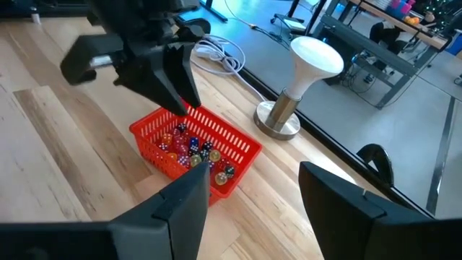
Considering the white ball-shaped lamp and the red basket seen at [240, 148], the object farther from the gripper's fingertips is the white ball-shaped lamp.
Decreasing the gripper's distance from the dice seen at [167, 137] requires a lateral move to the left.
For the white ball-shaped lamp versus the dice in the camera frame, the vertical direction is up.
